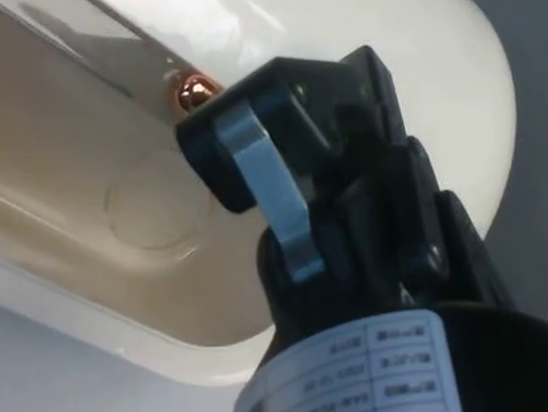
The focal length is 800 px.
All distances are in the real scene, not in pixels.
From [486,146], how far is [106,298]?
21.3 cm

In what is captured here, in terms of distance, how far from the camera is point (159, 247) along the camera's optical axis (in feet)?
1.776

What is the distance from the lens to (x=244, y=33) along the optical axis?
0.849 ft

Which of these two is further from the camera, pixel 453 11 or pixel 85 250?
pixel 85 250

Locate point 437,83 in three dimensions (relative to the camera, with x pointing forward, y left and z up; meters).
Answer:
(0.317, -0.063, 0.048)

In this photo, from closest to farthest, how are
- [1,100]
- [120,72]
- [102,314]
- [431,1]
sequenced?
[120,72] < [431,1] < [102,314] < [1,100]

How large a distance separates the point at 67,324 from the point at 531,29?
1062 mm

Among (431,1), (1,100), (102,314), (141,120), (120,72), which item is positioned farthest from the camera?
(141,120)

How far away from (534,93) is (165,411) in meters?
0.911

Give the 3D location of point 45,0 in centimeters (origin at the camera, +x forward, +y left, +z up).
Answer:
(23.2, 6.6, 5.9)

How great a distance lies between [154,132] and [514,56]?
3.012 ft

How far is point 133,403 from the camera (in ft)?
1.850

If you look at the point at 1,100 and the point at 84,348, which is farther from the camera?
the point at 84,348

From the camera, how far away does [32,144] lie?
1.626 feet

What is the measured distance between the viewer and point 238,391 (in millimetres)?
599

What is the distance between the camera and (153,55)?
248 millimetres

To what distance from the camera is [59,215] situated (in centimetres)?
51.1

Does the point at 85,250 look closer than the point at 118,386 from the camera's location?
Yes

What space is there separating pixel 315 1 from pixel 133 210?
0.286 meters

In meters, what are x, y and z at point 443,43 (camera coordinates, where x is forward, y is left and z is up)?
(0.323, -0.067, 0.064)

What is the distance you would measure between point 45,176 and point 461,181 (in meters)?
0.282

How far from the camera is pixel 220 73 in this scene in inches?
10.10

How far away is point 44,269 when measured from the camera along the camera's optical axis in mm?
406
